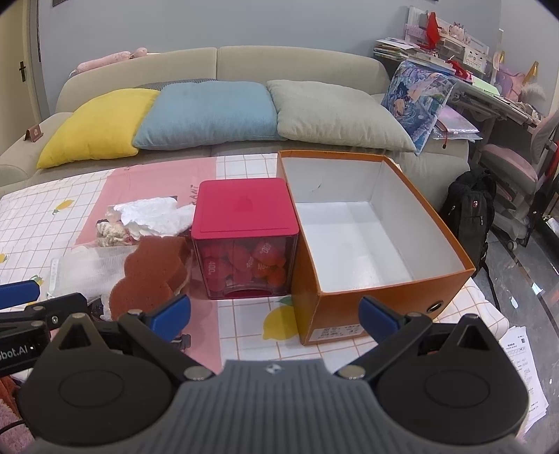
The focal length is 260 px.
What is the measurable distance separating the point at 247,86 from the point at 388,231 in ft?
2.282

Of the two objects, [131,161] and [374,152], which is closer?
[131,161]

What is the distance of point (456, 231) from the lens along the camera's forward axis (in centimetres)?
79.6

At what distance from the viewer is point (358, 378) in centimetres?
5.3

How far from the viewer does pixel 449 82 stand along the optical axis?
2.145ft

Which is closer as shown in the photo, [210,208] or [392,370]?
[392,370]

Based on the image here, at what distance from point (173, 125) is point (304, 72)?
0.887 meters

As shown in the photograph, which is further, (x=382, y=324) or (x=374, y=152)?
(x=374, y=152)

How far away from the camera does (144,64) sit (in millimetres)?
1041

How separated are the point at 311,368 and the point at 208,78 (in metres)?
1.397

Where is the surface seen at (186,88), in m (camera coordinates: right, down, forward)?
(-0.317, -0.512, 0.771)

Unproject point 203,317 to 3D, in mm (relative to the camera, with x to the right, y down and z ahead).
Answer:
(-98, 110, 330)

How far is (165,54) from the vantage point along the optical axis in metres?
1.054

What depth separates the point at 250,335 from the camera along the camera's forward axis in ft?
1.041

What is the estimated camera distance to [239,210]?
0.310 metres

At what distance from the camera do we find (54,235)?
0.418 metres

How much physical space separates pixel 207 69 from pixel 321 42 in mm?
706

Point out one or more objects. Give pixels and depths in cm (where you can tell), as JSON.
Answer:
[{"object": "orange box", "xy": [384, 300]}, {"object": "sponge", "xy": [150, 275], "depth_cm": 26.0}, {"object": "red lid", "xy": [245, 209], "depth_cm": 31.2}, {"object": "black backpack", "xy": [471, 199], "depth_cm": 76.5}]
